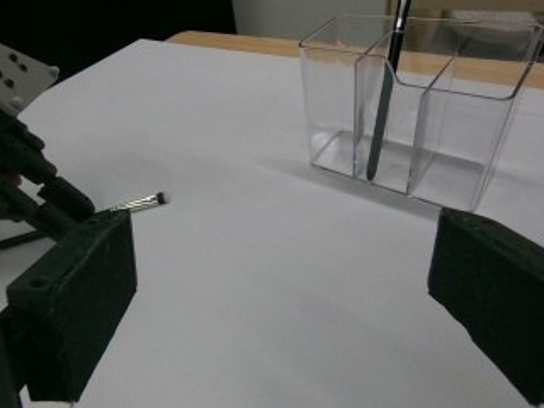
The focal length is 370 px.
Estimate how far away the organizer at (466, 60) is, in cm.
22.7
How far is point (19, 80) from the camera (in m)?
0.23
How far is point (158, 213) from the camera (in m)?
0.30
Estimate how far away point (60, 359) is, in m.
0.06
